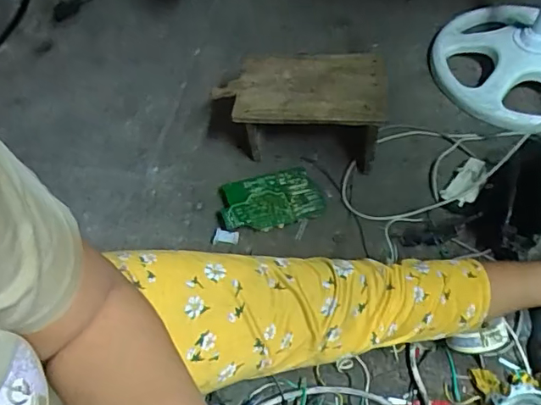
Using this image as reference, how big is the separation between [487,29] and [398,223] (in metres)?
0.60

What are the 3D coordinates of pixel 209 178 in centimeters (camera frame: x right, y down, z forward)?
(-12.7, -5.0, 105.6)

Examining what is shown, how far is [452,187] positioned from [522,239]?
0.19 meters

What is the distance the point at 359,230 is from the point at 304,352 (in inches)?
15.71

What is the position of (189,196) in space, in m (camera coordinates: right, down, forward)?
(-0.161, -0.011, 1.019)

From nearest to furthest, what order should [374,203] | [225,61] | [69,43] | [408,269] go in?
[408,269], [374,203], [225,61], [69,43]

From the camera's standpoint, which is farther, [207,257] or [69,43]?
[69,43]

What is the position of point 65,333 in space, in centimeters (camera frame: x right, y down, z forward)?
(-13.4, 8.6, 33.6)

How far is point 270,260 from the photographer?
2.113ft

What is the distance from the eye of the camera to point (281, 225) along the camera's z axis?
951 millimetres

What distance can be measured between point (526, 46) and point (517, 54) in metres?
0.03

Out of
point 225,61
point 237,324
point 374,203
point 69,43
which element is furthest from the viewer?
point 69,43

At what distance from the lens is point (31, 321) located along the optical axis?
30.6cm

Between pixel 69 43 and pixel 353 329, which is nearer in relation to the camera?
pixel 353 329

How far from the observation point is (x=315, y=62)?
1.00 m

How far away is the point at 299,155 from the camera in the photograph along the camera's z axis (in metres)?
1.06

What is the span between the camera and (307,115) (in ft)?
3.04

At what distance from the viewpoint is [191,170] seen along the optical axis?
42.26 inches

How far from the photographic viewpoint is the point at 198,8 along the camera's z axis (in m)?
1.35

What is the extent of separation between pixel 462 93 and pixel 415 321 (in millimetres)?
667

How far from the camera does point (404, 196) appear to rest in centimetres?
99.5

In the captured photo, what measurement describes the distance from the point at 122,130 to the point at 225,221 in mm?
365

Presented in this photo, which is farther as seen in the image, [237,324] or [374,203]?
[374,203]
